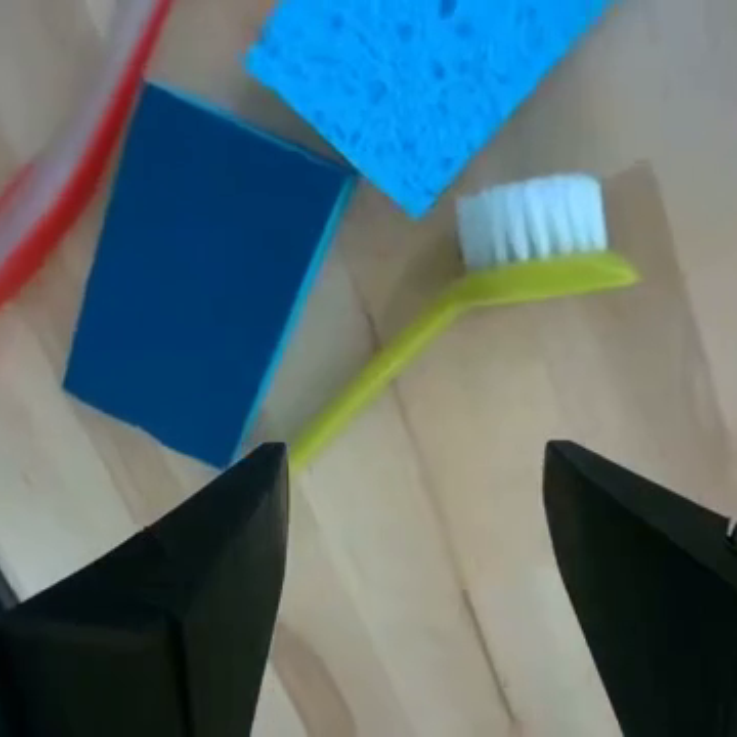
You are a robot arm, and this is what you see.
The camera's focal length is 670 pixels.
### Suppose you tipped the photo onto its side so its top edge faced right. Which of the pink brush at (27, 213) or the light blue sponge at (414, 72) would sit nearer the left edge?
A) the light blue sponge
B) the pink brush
B) the pink brush

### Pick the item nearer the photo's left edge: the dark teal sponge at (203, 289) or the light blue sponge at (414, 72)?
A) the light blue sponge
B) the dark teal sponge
B) the dark teal sponge

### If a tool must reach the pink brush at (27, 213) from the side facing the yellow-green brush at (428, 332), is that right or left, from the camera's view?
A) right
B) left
A) right

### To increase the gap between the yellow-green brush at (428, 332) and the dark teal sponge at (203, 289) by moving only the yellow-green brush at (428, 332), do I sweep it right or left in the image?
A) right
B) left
A) right

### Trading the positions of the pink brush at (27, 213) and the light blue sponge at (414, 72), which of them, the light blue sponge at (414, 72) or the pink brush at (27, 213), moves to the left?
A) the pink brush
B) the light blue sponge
B) the light blue sponge

